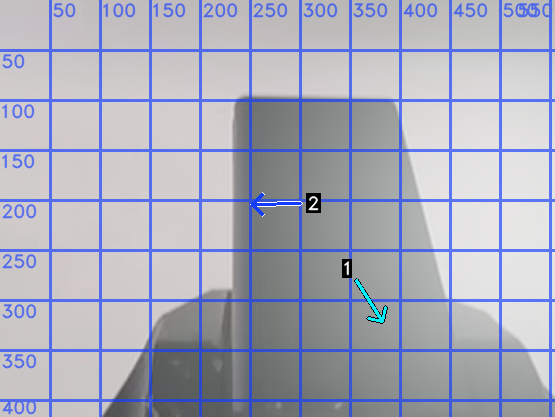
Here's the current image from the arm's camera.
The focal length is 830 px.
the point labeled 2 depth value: 8.3 centimetres.
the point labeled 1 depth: 7.1 centimetres.
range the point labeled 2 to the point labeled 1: 1.9 centimetres.
